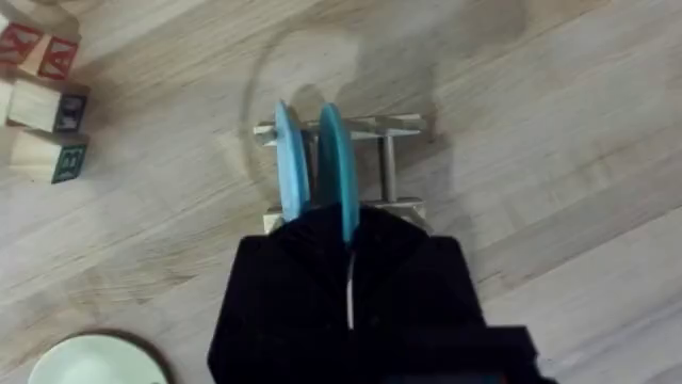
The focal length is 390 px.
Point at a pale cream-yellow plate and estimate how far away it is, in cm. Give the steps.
Position in the image: (93, 358)
Edges: (41, 359), (152, 359)
Span in the image = 152 − 41 = 111 px
Physical span ≈ 9.4 cm
Distance from the camera = focal length × physical span / span in the image = 390 × 9.4 / 111 = 33.0 cm
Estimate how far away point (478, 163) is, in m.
0.318
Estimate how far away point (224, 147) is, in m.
0.305
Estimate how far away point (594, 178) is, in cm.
32.4
